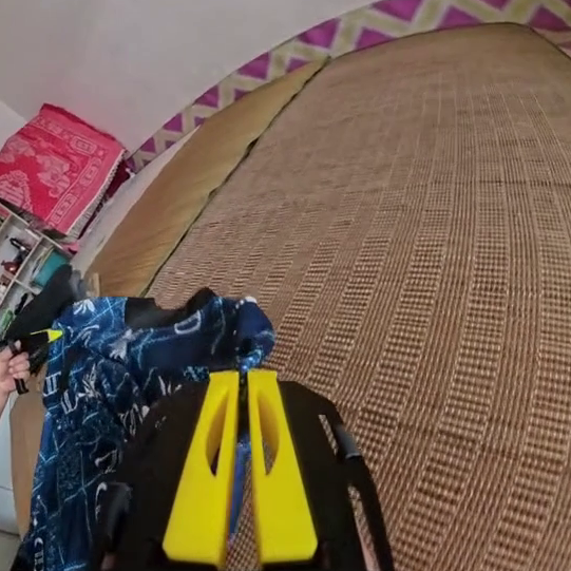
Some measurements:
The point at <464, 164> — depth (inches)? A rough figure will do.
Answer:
~18in
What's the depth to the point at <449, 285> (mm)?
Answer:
~340mm
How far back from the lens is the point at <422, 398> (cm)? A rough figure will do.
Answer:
~27cm
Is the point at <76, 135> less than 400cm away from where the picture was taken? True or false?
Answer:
true
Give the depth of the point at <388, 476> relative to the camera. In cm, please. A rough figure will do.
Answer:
~23cm
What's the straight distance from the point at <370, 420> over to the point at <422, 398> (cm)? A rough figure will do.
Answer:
~6cm
